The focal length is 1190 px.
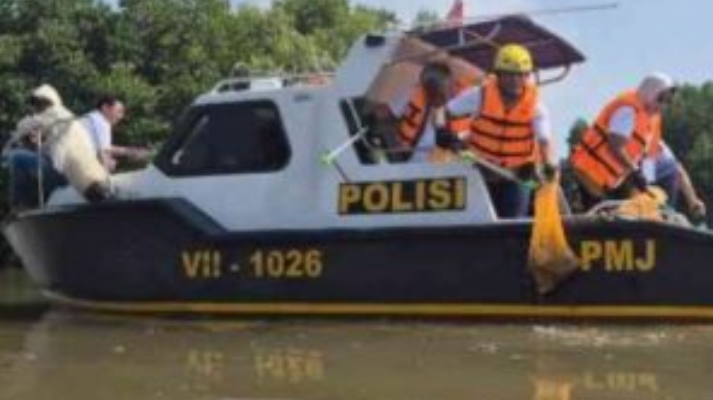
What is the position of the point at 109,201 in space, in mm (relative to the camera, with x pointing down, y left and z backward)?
(13, 2086, -10355)

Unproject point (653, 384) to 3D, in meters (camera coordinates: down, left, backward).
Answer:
(0.91, -1.47, -5.77)

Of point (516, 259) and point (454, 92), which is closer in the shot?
point (516, 259)

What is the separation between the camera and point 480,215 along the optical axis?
29.7 ft

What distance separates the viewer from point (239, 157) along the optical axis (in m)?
10.1

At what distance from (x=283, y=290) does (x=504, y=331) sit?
2087mm

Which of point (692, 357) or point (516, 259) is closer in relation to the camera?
point (692, 357)

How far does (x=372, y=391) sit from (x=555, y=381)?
0.92 metres

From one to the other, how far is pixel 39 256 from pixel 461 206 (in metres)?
4.29

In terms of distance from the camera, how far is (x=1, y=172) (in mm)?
26623

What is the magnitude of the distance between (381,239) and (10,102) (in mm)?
18921

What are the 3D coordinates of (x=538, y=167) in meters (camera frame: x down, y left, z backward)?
(-0.25, -1.41, -9.16)

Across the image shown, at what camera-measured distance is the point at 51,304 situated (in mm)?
12091

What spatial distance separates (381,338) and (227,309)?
6.98 ft

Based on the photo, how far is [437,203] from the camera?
919 cm

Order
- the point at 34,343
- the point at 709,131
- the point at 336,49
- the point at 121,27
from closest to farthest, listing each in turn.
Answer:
the point at 34,343
the point at 121,27
the point at 336,49
the point at 709,131

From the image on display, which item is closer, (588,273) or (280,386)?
(280,386)

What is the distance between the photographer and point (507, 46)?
9.63 m

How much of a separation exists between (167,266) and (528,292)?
315 cm

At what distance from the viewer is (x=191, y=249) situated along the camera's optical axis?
10013mm

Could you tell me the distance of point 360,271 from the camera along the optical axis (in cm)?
935

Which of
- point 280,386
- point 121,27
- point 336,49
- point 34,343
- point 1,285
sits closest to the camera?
point 280,386

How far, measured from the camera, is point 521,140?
9.20 meters
